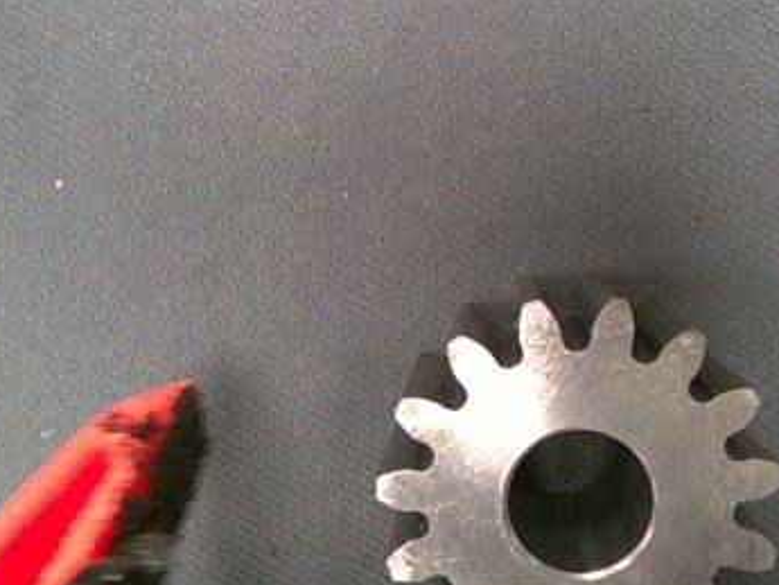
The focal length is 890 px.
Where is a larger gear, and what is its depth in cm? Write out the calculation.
Pixel: (581, 574)
Opposite edges: (394, 506), (764, 495)
Span in the image = √((764 - 394)² + (506 - 495)²) = 370 px
Real span ≈ 4.0 cm
Distance = focal length × real span / span in the image = 890 × 4.0 / 370 = 9.6 cm
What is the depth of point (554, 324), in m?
0.095
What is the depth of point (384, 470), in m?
0.111
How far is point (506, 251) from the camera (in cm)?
11.6
